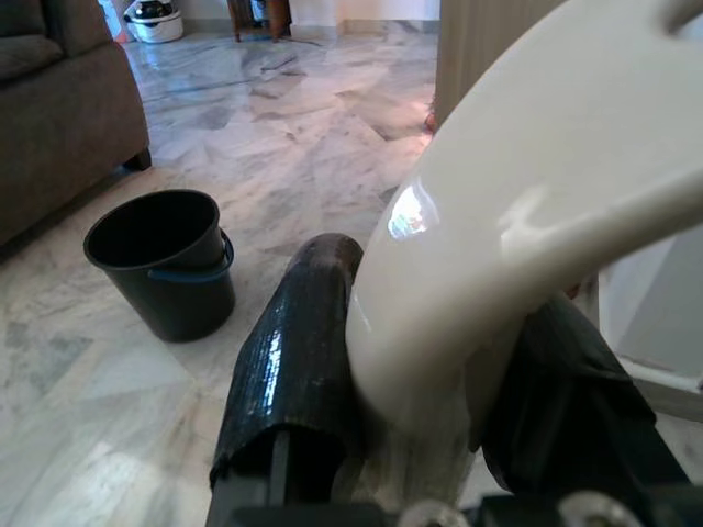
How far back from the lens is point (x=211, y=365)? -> 983 mm
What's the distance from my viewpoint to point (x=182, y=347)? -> 1029 mm
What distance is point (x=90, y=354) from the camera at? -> 1041 mm
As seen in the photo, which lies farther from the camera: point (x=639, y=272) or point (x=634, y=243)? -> point (x=639, y=272)
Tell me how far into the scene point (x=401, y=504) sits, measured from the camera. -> 74 mm
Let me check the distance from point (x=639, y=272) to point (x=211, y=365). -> 871 mm
